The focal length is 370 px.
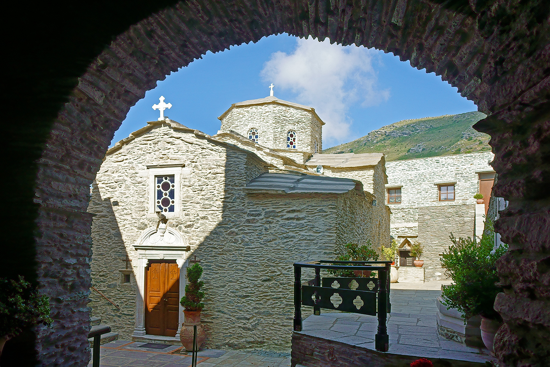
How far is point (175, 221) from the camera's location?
1038 cm

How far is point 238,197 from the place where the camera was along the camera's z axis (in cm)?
988

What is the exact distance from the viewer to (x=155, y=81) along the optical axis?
386cm

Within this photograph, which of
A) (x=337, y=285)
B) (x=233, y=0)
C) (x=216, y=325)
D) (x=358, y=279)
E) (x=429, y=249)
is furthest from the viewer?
(x=429, y=249)

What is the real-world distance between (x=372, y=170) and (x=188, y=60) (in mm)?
13080

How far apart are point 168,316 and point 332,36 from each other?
30.6 ft

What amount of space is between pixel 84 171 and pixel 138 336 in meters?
8.17

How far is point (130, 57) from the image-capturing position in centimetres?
340

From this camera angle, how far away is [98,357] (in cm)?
419

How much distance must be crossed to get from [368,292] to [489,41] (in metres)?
2.64

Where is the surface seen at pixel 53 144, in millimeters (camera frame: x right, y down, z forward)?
(-1954, -343, 3254)

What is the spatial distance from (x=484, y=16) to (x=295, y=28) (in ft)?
5.54

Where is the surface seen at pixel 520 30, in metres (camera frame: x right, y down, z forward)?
(1.27, -0.79, 1.91)

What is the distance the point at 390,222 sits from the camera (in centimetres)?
2380

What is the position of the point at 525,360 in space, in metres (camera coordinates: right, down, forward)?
(1.25, 0.88, 1.84)

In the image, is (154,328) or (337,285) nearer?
(337,285)

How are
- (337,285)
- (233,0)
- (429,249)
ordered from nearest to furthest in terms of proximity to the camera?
1. (233,0)
2. (337,285)
3. (429,249)

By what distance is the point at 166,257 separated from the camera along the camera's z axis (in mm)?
10305

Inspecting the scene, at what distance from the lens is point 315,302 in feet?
14.8

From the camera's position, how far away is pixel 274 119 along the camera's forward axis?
1775 centimetres

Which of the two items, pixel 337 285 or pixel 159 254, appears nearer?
pixel 337 285

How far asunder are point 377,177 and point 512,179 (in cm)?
1469

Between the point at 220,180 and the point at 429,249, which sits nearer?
the point at 220,180
